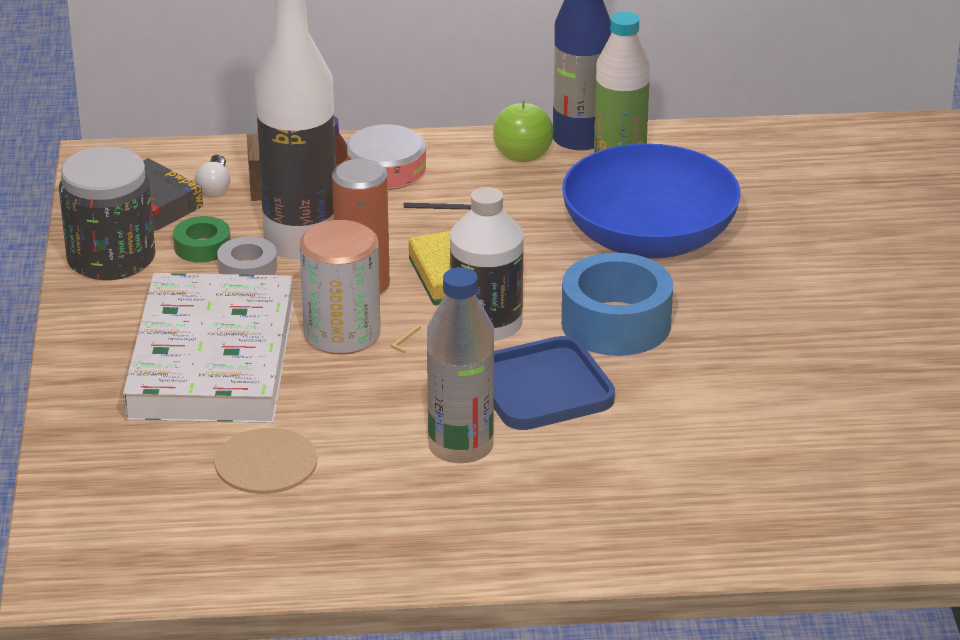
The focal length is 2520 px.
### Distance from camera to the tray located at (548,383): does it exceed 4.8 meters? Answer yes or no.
No

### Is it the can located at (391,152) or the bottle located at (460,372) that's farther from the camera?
can

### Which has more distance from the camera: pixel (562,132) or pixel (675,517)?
pixel (562,132)

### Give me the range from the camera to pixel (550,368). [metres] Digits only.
2.38

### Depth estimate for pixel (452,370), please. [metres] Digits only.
2.20

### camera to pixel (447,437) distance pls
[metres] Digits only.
2.25

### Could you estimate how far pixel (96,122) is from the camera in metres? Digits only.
3.07

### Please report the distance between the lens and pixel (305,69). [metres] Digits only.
2.43

